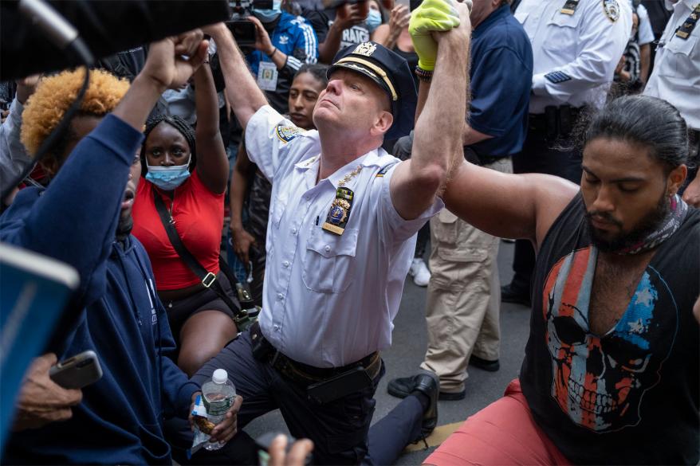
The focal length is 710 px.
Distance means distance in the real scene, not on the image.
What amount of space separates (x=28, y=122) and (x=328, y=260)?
104 centimetres

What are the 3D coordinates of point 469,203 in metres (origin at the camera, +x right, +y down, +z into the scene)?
(0.41, -0.10, 2.40)

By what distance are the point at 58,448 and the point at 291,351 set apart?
0.95m

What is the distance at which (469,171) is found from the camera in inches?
95.1

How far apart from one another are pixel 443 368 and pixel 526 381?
1.52 metres

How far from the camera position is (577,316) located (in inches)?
82.5

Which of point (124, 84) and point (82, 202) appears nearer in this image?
point (82, 202)

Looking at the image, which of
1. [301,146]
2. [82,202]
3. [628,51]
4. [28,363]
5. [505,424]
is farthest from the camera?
[628,51]

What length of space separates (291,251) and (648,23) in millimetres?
5464

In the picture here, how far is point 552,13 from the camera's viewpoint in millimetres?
4469

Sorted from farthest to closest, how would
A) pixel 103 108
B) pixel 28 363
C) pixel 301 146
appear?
pixel 301 146 > pixel 103 108 > pixel 28 363

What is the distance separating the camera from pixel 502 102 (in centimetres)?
373

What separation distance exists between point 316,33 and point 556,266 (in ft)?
14.5

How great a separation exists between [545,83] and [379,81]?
6.68 feet

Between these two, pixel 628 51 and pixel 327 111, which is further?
pixel 628 51

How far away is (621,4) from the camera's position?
4504mm

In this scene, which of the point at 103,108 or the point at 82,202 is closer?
the point at 82,202

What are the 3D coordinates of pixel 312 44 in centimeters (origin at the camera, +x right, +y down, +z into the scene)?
(-27, -137, 514)

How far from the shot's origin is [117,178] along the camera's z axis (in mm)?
1457

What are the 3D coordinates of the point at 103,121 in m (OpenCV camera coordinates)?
(-0.51, -0.23, 1.48)

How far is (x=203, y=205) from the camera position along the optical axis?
11.3 ft

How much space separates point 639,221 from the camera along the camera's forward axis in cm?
200

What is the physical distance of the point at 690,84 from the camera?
3.94 meters
